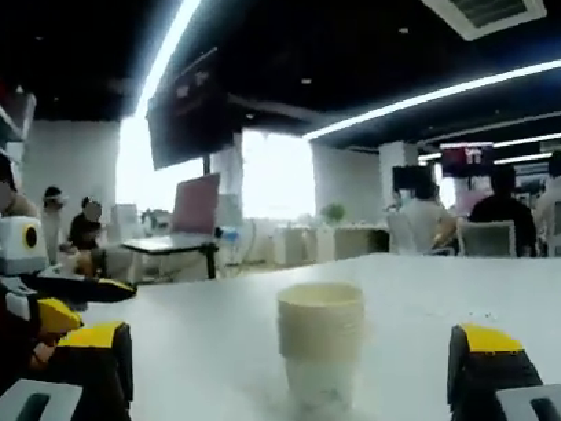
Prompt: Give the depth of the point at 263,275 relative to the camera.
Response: Around 0.94 meters.

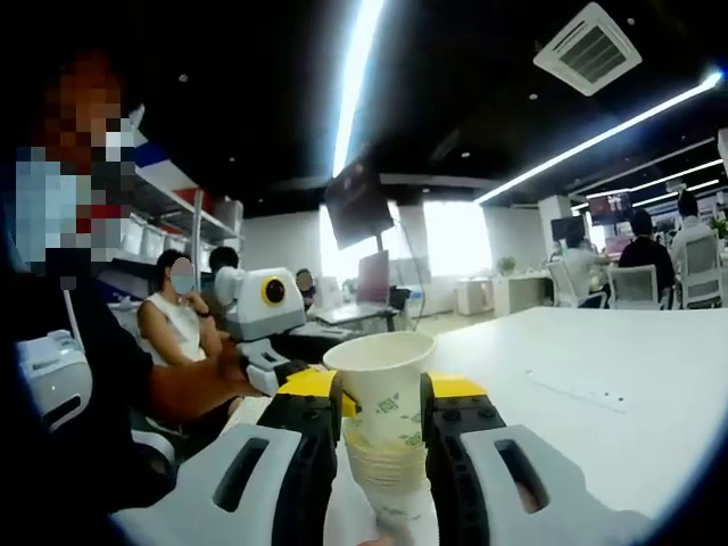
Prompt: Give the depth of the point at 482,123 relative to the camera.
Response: Around 2.62 meters.

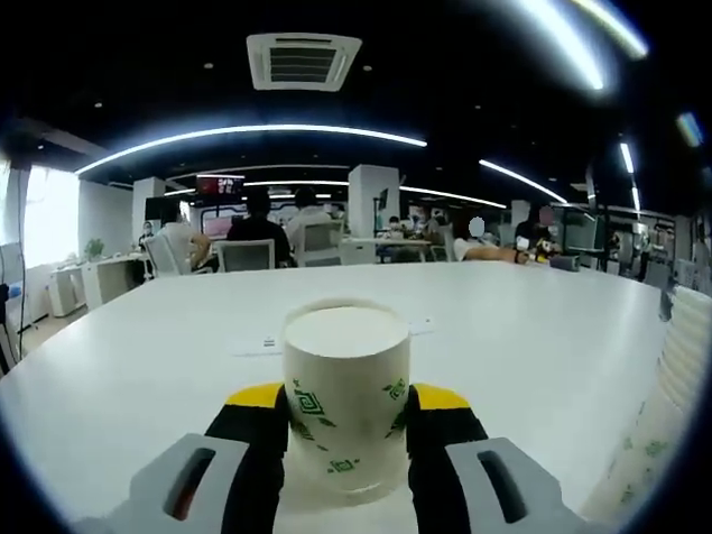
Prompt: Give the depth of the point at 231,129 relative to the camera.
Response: Around 2.96 meters.

